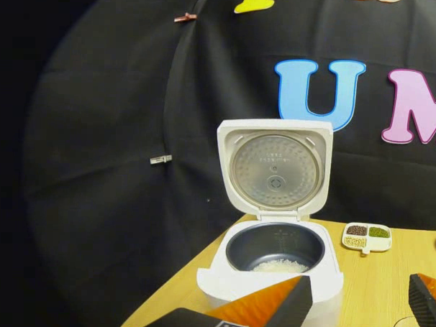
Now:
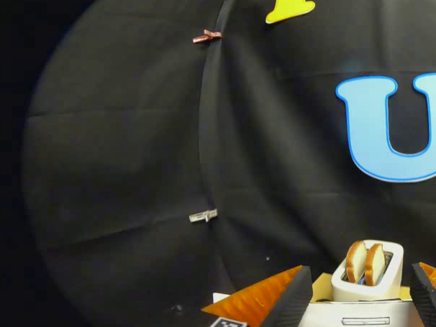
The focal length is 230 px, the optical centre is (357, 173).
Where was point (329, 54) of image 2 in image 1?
[275, 40]
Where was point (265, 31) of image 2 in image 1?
[232, 18]
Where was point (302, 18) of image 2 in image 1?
[262, 12]
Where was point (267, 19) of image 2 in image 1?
[235, 9]
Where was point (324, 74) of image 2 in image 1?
[269, 55]
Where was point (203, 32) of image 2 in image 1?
[184, 14]
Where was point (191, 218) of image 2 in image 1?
[151, 161]
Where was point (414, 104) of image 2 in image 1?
[327, 80]
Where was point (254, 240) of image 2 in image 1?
[199, 182]
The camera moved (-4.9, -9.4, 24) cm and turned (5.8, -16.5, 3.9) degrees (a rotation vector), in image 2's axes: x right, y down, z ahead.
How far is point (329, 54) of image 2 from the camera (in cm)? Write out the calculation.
In image 1: (275, 40)
Lens distortion: too large to triangulate
Depth by eye ≈ 54.5 cm
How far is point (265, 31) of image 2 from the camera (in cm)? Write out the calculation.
In image 1: (232, 18)
Lens distortion: too large to triangulate
Depth by eye ≈ 56.6 cm
